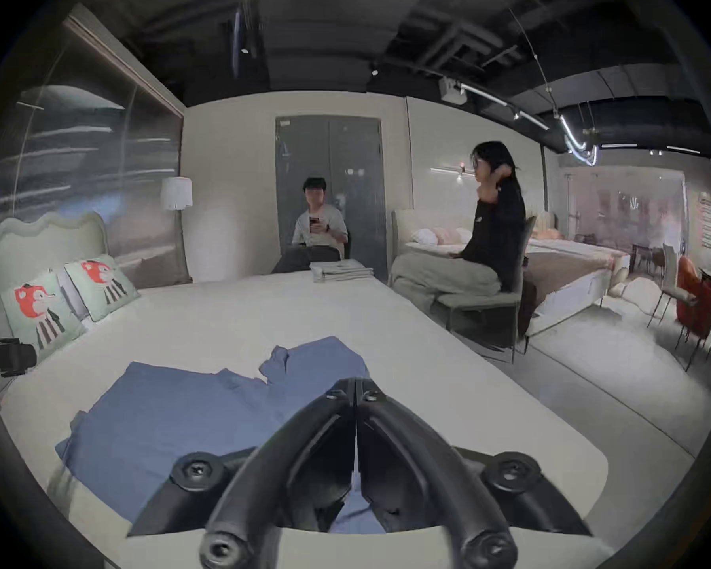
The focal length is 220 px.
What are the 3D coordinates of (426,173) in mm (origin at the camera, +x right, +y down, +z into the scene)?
(1046, -1649, 2972)

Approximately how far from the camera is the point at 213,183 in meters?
2.369

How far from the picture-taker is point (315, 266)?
132.3 centimetres

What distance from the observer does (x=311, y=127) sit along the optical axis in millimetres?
2487

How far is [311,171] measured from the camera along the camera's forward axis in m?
2.653

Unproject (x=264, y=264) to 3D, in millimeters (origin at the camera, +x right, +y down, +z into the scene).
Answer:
(-1202, -260, 2797)

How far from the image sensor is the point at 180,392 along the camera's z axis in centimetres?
32.0

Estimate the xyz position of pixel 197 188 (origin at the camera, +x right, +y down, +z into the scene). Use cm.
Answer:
(-209.7, -125.7, 232.5)

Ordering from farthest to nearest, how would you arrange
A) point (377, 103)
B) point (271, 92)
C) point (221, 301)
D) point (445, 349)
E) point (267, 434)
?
point (377, 103), point (271, 92), point (221, 301), point (445, 349), point (267, 434)

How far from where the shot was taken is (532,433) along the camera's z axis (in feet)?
0.713

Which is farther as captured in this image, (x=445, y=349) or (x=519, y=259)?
(x=519, y=259)

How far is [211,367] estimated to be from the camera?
1.365 feet

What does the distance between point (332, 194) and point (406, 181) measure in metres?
1.083

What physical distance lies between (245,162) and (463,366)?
3.119 meters

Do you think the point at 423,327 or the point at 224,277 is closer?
the point at 423,327

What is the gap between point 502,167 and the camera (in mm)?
855

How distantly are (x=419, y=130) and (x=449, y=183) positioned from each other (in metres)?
0.950

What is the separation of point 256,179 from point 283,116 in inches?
38.05

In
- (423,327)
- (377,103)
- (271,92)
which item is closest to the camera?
(423,327)

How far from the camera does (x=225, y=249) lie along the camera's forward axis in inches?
102.75

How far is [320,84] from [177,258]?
9.701 ft

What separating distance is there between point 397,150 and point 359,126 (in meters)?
0.629
